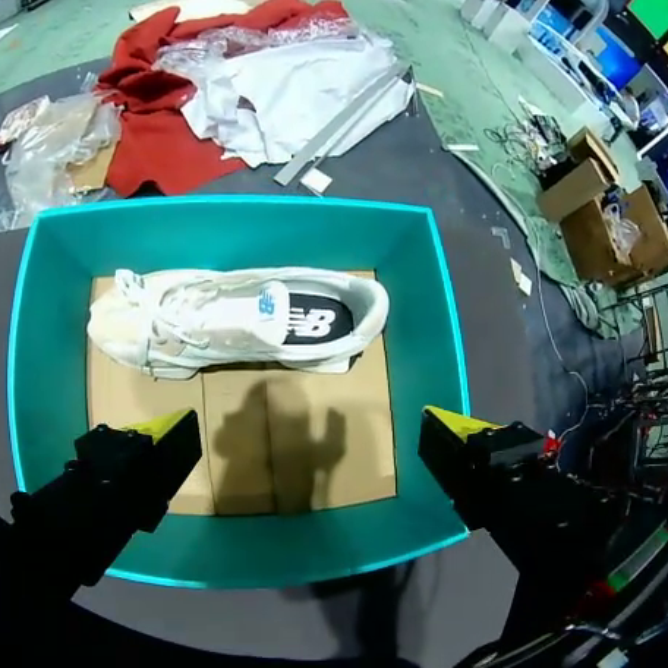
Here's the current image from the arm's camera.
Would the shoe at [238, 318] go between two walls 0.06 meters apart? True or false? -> False
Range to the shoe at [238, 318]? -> Somewhere near 24 centimeters.
